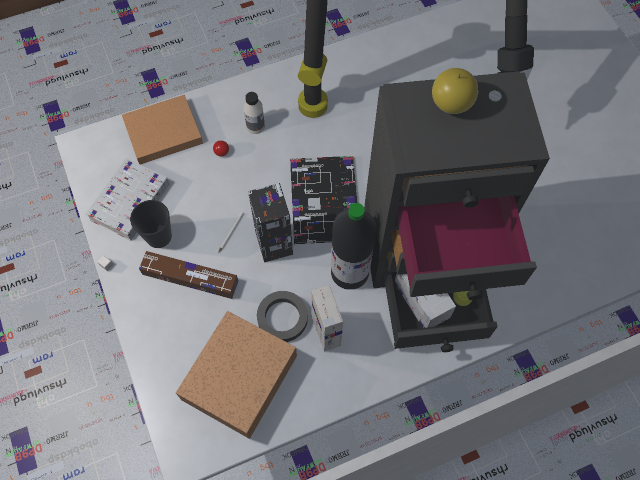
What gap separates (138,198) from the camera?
1690 millimetres

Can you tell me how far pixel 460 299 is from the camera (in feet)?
5.14

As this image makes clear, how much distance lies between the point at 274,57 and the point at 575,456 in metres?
1.77

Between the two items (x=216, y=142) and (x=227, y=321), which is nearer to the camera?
(x=227, y=321)

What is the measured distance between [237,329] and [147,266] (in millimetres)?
266

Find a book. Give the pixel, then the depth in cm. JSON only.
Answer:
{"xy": [320, 195], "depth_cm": 172.3}

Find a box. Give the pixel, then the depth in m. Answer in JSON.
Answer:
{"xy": [189, 274], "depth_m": 1.605}

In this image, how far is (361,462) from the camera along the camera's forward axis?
1297 mm

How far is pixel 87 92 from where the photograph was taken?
2724 mm

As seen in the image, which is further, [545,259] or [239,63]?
[239,63]

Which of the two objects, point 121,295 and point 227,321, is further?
point 121,295

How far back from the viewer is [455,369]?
1.56 meters

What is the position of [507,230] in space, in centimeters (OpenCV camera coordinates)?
(34.7, -1.8, 133.1)

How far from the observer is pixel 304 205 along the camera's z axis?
1712 mm

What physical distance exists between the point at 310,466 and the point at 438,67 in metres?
1.21

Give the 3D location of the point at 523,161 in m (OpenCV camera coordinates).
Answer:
(0.333, -0.128, 1.176)

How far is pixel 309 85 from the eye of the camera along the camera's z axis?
1.71 m

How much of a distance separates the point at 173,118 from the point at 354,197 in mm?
494

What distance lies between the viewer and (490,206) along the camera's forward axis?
4.470ft
